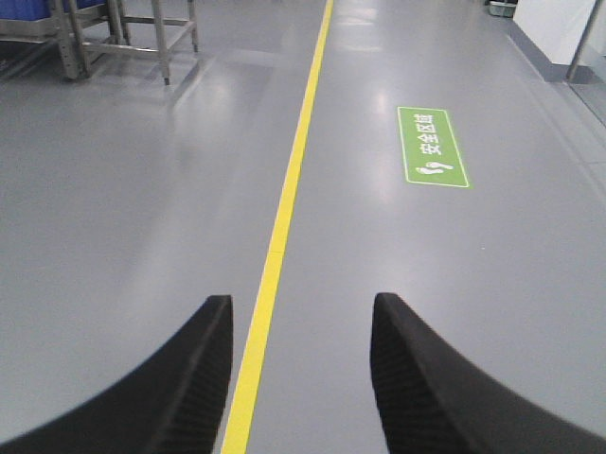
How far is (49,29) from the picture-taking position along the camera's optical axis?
249.4 cm

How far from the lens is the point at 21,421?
112.1 cm

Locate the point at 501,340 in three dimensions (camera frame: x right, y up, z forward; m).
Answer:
(0.584, -0.379, 1.385)

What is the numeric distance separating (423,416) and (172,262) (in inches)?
61.71

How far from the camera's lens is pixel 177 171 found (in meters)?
2.008

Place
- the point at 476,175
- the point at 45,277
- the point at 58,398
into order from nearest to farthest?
1. the point at 58,398
2. the point at 45,277
3. the point at 476,175

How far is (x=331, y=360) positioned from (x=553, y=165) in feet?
5.128

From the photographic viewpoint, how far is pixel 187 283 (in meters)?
1.500

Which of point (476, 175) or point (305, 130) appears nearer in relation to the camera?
point (476, 175)

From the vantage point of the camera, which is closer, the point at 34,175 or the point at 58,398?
the point at 58,398

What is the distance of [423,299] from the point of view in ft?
4.908

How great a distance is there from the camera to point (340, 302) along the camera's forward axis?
4.812 ft

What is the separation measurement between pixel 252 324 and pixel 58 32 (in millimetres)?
2094

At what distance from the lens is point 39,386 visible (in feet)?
3.926

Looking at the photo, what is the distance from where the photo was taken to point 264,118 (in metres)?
2.445

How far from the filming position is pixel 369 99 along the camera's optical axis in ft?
8.876

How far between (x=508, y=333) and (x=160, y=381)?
1.516 metres

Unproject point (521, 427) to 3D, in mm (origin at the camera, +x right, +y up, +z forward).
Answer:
(30, -30, 65)

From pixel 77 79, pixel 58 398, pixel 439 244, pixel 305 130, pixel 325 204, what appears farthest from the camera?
pixel 77 79

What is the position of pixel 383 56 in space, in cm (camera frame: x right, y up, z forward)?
(57.2, 109.6, 329.4)

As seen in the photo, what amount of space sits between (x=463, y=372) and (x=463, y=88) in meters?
3.088

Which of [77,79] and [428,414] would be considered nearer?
[428,414]

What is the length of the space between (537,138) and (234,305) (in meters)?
1.847
